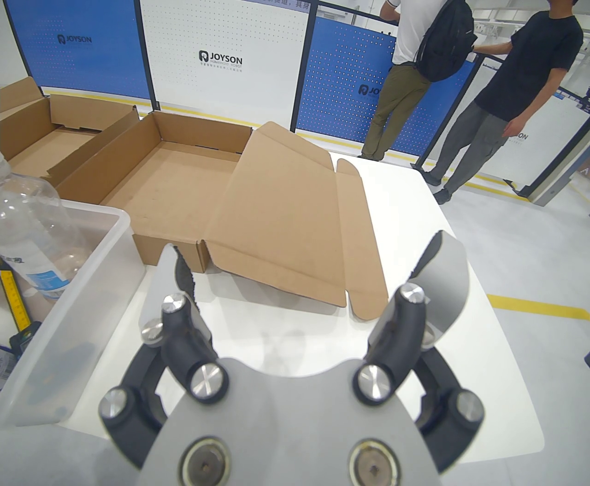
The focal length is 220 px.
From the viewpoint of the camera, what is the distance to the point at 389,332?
7.3 centimetres

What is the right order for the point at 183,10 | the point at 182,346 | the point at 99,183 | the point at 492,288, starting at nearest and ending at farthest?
the point at 182,346, the point at 99,183, the point at 492,288, the point at 183,10

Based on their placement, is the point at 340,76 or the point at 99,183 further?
the point at 340,76

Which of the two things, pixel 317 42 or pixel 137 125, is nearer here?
pixel 137 125

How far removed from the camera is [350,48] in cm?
181.8

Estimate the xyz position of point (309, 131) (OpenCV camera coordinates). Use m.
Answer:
(0.177, -1.106, 2.377)

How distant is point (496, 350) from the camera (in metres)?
0.290

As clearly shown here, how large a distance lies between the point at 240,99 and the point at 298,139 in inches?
83.51

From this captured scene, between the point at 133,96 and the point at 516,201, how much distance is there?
4.349 meters

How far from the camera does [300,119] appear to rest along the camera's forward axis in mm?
2290

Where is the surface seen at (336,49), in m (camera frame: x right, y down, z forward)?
(0.371, -1.599, 1.836)

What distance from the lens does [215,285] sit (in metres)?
0.291

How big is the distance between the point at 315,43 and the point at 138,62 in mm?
1707

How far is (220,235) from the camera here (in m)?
0.266

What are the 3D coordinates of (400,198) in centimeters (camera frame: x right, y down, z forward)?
(24.4, -8.1, 49.9)

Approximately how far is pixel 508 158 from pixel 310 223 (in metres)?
3.137

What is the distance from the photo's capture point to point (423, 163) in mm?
2460

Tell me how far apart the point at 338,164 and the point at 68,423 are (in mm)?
587

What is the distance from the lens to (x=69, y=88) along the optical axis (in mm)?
2196

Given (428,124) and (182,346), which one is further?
(428,124)

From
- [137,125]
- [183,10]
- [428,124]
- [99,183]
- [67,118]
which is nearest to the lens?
[99,183]

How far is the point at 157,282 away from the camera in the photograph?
0.089m

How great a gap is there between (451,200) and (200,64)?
2716mm
